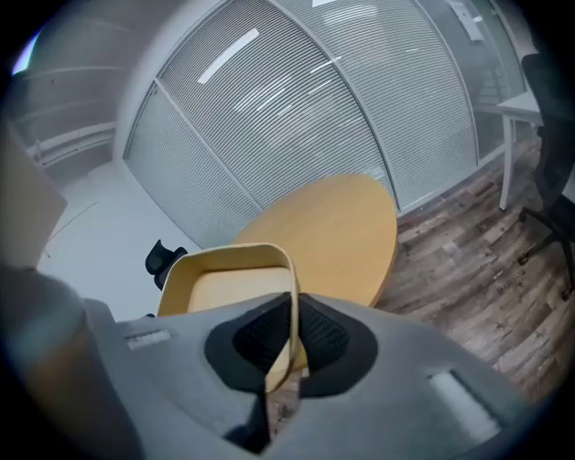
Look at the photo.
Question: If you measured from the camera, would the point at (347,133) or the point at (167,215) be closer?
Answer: the point at (347,133)

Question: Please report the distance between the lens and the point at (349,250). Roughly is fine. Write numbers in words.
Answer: thirty-one centimetres

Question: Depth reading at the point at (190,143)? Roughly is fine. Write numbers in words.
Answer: one hundred one centimetres

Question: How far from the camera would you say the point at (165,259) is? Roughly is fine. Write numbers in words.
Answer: ninety-six centimetres

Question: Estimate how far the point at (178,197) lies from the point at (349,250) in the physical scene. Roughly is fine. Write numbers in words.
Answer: one hundred eighty-three centimetres

